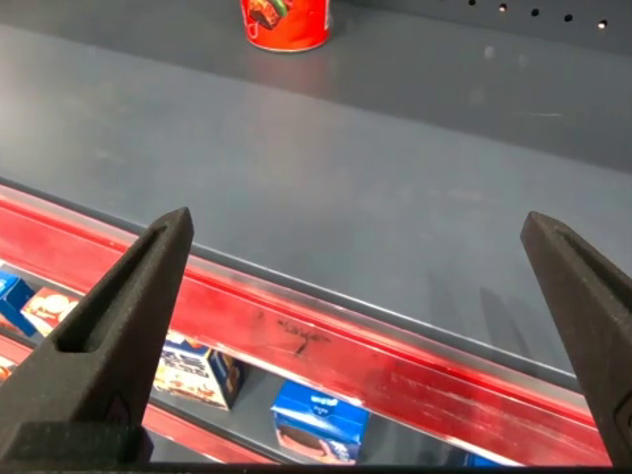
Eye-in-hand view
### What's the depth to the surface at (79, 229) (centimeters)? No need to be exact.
20

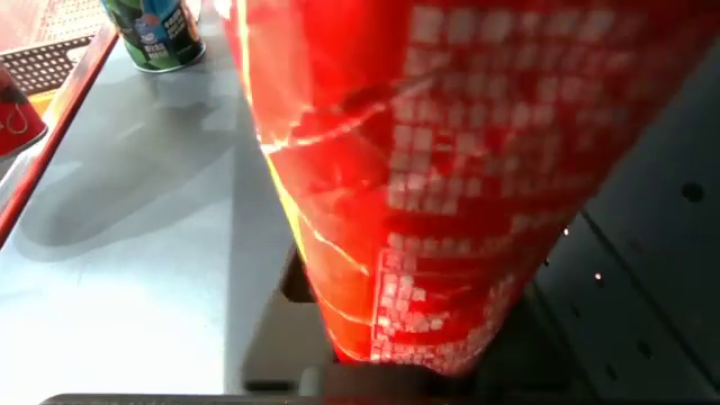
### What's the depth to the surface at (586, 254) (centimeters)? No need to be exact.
14

